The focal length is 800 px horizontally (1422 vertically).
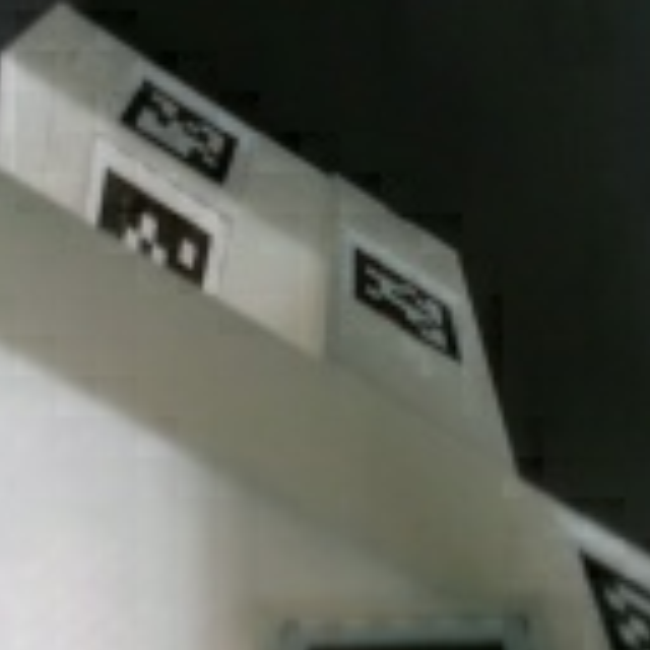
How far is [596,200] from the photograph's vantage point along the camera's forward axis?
17.4 centimetres

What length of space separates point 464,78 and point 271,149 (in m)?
0.042

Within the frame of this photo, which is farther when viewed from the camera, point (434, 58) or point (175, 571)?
point (434, 58)

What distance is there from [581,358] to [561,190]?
2.3cm

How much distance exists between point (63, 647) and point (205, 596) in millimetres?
18

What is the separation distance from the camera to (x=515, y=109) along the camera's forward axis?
0.172 metres

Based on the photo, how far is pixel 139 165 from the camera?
0.146 meters

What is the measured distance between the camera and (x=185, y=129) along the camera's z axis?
0.159 metres

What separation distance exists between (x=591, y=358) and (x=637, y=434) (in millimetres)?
15

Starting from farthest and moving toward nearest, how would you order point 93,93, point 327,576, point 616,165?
point 616,165, point 93,93, point 327,576

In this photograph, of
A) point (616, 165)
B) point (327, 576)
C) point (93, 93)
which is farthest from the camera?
point (616, 165)

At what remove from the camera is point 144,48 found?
0.570 ft

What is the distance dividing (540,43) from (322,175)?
1.90 inches

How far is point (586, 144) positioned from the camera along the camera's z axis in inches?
6.79

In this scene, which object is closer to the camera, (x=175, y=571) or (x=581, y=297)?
(x=175, y=571)

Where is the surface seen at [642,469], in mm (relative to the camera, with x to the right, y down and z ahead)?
(74, 19, 184)

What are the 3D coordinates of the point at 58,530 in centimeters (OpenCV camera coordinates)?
(-3.1, 1.4, 9.4)

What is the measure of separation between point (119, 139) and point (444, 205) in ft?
0.228

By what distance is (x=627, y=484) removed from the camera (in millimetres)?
185

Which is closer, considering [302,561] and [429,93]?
[302,561]

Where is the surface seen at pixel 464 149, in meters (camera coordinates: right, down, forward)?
(0.030, -0.021, 0.174)

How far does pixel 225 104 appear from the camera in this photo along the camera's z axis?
0.175 metres

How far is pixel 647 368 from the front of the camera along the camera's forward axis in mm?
180
